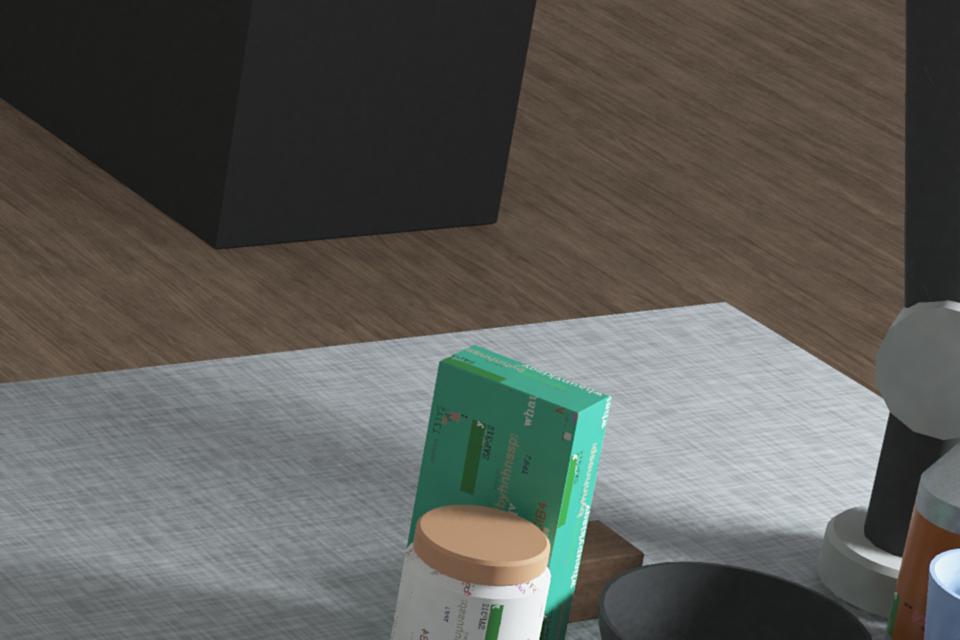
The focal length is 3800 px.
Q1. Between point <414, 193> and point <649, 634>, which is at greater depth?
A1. Point <414, 193>

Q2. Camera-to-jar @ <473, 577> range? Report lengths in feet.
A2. 6.8 ft

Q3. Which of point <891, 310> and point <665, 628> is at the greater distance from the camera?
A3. Point <891, 310>

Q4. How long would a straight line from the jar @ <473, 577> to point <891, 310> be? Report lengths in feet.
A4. 10.3 ft

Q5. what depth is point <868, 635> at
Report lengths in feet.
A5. 7.1 ft

